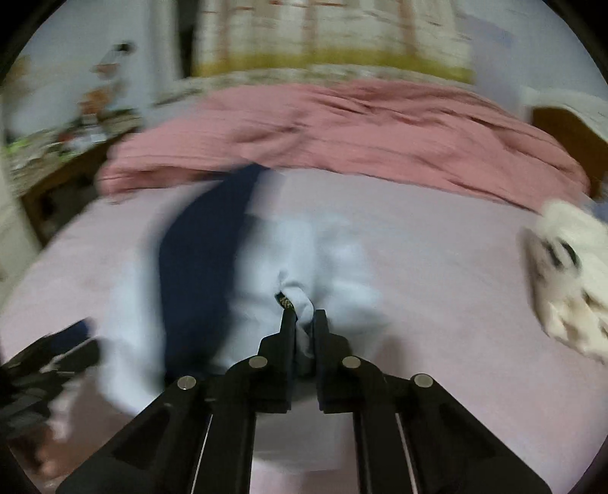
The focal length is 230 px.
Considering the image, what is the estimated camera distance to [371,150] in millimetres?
483

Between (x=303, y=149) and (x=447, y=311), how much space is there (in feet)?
1.617

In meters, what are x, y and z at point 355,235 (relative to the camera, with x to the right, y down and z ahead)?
(0.075, -0.030, 0.335)

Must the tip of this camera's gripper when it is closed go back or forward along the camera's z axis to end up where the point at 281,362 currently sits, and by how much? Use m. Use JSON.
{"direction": "back", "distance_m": 0.047}

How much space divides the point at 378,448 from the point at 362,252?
0.277m

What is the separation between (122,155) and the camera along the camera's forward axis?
0.465m

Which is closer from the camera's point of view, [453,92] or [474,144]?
[474,144]

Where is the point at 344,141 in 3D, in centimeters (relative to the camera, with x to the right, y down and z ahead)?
(9.9, -27.7, 51.1)

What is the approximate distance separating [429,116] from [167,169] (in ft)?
2.325

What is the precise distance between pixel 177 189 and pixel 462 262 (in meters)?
0.652

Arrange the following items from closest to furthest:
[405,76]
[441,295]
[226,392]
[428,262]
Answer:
[226,392] → [441,295] → [428,262] → [405,76]

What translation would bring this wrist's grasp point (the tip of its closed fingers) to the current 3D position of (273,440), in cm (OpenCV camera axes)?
(-2.4, 10.4, 0.7)

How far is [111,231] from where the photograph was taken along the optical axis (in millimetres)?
407

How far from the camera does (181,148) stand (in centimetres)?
47.8

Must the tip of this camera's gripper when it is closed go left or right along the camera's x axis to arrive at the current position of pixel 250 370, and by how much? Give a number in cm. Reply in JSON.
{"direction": "left", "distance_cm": 2.0}

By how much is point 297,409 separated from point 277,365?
11.1cm

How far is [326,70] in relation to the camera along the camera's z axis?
799mm

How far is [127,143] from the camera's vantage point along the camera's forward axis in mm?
479

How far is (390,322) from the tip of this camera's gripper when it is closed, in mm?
130

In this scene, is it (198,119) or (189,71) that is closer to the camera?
(198,119)

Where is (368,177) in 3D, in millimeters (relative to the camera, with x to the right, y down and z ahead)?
(147, -178, 494)

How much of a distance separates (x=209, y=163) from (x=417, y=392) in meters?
0.589

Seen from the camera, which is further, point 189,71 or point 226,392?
point 189,71

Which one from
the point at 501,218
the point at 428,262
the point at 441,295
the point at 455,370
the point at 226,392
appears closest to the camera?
the point at 226,392

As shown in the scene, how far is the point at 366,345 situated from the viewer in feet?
0.664

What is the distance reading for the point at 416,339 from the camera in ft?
0.659

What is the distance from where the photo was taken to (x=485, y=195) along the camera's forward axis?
413 millimetres
